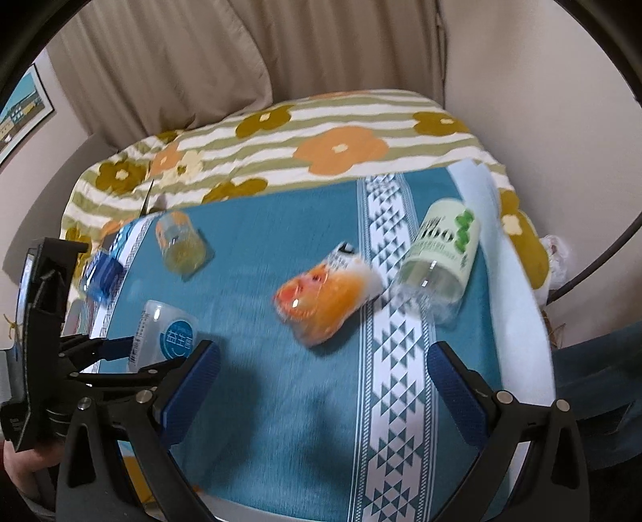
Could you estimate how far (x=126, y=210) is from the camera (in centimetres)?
81.1

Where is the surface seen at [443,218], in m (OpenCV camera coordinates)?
(0.108, -0.049, 0.197)

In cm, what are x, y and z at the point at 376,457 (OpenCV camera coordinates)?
(4.5, 15.2, 15.8)

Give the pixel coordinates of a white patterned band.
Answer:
(395,361)

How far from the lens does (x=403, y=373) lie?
0.633 ft

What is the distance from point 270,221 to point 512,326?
29.8cm

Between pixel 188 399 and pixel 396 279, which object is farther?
pixel 396 279

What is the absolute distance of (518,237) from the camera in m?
0.345

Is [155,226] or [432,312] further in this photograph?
[155,226]

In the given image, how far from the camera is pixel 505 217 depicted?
362 millimetres

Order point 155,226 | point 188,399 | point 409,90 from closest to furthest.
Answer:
point 188,399 < point 155,226 < point 409,90

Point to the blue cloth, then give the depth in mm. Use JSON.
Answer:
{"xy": [281, 402], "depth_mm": 199}

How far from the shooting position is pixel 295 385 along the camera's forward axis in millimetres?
205

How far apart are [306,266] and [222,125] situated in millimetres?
1088

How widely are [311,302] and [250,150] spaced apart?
2.626 ft

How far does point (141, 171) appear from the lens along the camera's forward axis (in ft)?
3.194

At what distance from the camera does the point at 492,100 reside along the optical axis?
1.903ft

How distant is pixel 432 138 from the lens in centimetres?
63.5

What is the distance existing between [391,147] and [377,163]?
0.094 m
